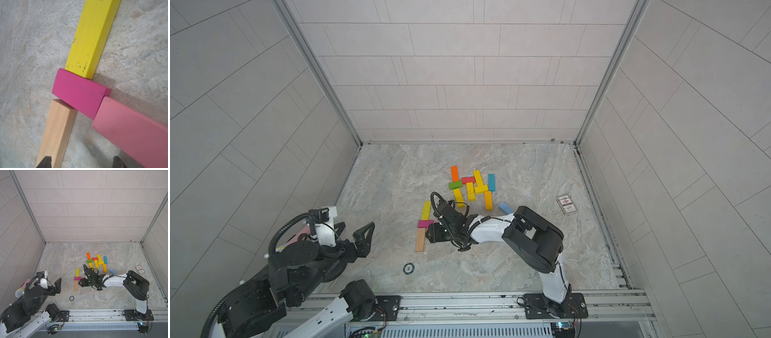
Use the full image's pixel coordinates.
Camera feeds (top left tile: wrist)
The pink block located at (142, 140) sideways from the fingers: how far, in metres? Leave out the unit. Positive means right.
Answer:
+0.042
